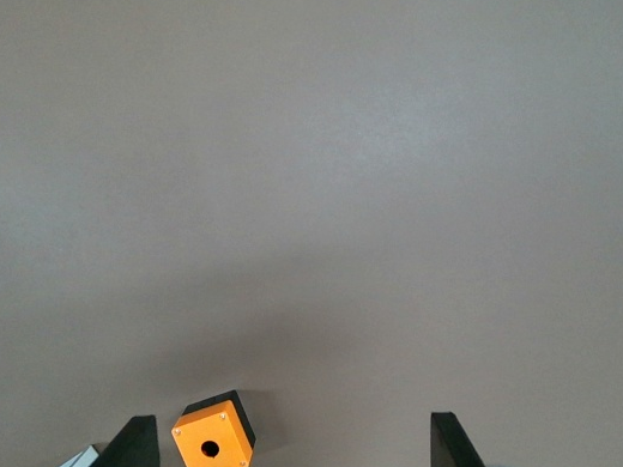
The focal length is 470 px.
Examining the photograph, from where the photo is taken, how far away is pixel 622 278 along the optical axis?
0.574 m

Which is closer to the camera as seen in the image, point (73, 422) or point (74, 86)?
point (74, 86)

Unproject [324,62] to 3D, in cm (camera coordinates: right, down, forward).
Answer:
(1.6, -20.5, 56.4)

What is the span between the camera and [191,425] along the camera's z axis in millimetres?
551

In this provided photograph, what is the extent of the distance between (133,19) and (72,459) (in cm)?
57.5

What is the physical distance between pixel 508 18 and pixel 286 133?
297 mm

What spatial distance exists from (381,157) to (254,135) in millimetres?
158

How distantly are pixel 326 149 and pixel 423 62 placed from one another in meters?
0.155

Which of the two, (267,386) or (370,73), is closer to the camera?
(370,73)

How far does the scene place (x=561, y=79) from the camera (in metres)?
0.554

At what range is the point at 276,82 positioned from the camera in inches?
22.40

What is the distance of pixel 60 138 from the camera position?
1.924 ft

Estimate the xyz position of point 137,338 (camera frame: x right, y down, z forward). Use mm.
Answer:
(-228, 138, 608)

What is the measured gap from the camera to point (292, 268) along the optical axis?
591mm

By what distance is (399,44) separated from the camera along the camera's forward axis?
55.9cm

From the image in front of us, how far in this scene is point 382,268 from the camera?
1.922 feet

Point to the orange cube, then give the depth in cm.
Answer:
(213, 441), 54.9 cm

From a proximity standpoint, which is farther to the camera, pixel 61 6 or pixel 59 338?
pixel 59 338
